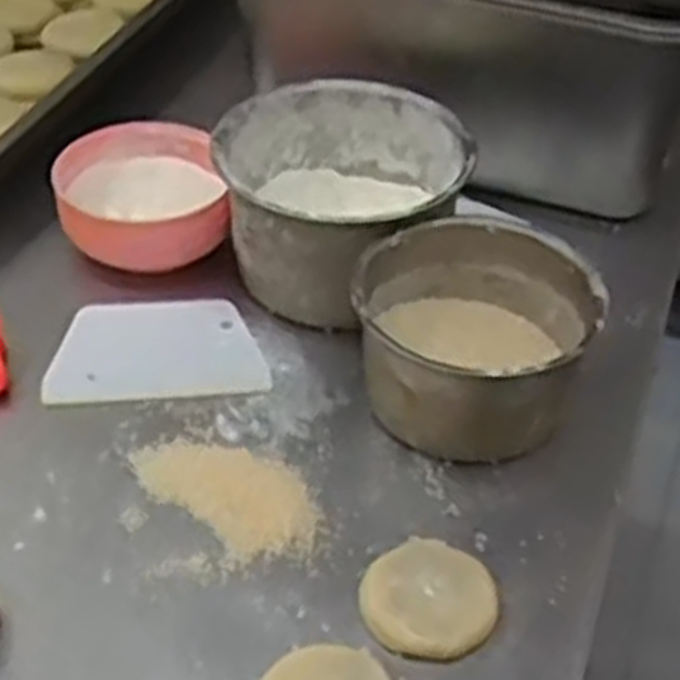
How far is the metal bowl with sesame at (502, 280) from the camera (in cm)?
62.8
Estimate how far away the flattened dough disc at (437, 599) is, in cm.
54.6
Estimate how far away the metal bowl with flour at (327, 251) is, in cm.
69.5
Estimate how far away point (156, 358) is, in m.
0.66
